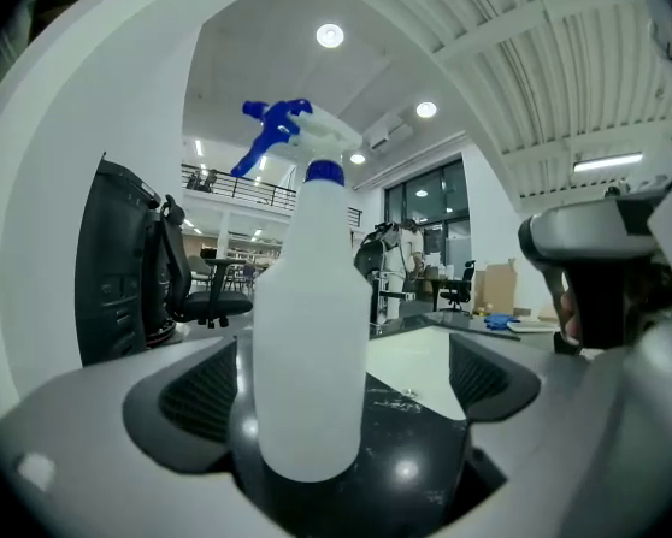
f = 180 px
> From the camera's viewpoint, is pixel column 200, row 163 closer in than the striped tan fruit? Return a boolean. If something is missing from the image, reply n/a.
n/a
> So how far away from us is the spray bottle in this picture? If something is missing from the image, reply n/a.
10 cm
